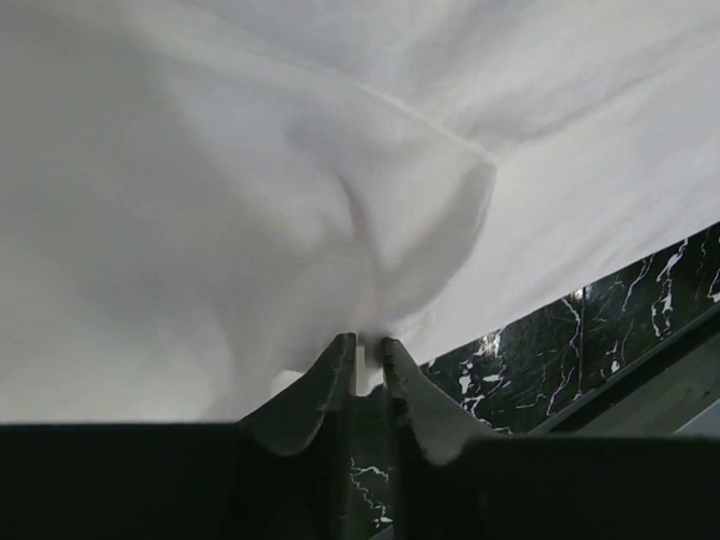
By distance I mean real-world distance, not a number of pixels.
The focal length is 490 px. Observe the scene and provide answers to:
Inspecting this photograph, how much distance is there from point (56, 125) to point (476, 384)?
0.231 metres

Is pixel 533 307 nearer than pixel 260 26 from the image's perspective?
No

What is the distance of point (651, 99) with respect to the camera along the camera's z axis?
0.723 ft

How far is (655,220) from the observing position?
26.4 centimetres

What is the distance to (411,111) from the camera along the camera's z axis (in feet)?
0.553

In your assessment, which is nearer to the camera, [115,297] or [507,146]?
[115,297]

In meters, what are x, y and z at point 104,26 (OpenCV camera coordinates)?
(-0.062, -0.059, 0.121)

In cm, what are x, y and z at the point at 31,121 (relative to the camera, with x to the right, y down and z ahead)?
(-8.3, -3.7, 12.5)

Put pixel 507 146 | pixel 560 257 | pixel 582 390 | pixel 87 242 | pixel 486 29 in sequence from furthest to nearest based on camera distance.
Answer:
pixel 582 390, pixel 560 257, pixel 507 146, pixel 486 29, pixel 87 242

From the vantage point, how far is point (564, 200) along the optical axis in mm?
226

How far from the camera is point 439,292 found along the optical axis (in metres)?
0.210

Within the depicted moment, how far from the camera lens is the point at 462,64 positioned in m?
0.168

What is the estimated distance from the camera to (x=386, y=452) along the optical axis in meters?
0.269

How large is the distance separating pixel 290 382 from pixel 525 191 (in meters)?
0.130

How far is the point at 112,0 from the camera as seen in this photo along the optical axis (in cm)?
11.9

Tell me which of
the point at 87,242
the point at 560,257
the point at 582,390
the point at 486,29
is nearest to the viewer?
the point at 87,242

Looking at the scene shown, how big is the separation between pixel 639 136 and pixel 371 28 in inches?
6.04

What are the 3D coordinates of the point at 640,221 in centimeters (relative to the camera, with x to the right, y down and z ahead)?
(15.3, -2.7, 25.9)

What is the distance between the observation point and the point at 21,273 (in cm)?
13.9

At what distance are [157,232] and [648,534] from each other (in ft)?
0.489

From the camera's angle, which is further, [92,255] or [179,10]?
[92,255]

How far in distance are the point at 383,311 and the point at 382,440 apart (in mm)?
99

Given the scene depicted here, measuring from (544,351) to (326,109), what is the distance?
0.208m
